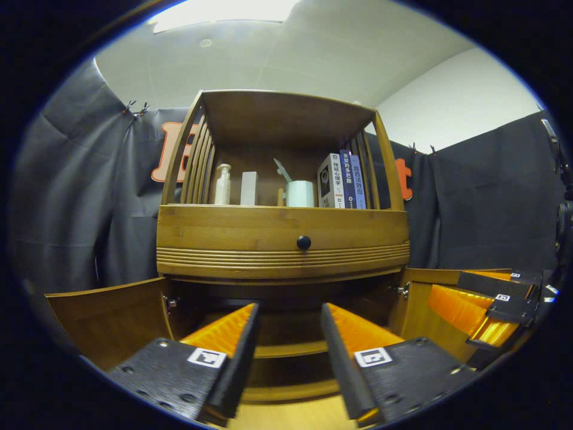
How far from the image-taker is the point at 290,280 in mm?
315

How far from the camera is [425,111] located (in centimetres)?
114.1

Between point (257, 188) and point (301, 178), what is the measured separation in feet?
0.59

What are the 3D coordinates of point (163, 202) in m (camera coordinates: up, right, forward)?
(0.029, -0.246, 0.323)

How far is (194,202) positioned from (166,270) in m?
0.31

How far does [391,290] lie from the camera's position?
0.38m

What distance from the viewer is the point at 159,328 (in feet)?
0.70

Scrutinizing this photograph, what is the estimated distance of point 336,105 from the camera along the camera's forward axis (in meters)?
0.48

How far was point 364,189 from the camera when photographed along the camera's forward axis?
1.908 feet

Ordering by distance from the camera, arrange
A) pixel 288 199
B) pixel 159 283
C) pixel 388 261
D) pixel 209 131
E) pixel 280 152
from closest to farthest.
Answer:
pixel 159 283 → pixel 388 261 → pixel 288 199 → pixel 209 131 → pixel 280 152

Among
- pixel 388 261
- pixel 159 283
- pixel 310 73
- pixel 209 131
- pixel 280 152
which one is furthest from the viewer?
pixel 310 73

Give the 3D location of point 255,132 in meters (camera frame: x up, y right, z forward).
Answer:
(0.353, -0.117, 0.652)

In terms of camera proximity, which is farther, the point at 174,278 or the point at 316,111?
the point at 316,111

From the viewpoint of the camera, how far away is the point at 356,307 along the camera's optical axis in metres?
0.54

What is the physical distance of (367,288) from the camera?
50.3 centimetres

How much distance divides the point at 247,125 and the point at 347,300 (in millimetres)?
808

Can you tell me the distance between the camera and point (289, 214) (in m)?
0.34

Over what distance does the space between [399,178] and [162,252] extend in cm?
54.9

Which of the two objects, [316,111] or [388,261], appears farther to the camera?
[316,111]

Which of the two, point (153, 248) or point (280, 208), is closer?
point (280, 208)

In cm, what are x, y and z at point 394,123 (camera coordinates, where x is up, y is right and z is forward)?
(111.0, 113.9, 157.0)

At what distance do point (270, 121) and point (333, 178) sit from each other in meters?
0.31

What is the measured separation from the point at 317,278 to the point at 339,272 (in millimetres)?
41
